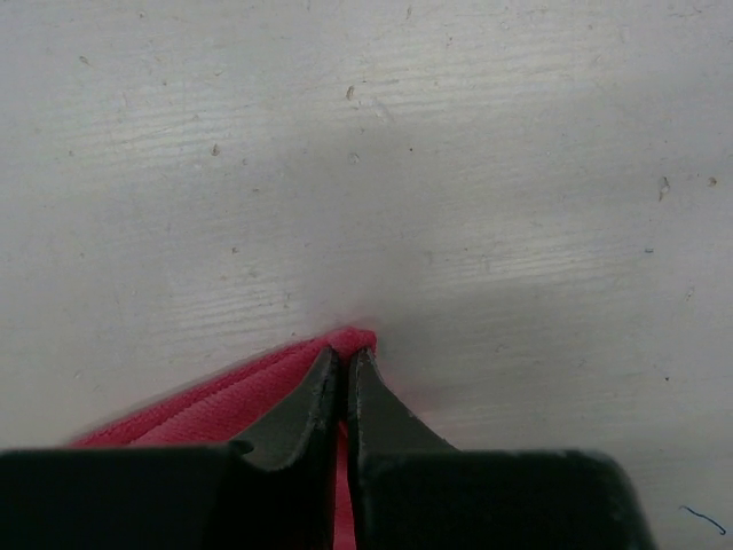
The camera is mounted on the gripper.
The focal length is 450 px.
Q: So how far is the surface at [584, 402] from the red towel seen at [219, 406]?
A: ~129 millimetres.
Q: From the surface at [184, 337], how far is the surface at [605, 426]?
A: ~154 millimetres.
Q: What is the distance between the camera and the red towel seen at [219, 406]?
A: ~153 millimetres.
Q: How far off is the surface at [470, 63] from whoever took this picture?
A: ~128 millimetres.
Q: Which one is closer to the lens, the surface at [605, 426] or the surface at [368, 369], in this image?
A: The surface at [368, 369].
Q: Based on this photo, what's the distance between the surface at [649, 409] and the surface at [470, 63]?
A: ~135 millimetres.
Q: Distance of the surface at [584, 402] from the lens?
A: ~160 millimetres.
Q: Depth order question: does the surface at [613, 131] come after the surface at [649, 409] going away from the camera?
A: Nope.
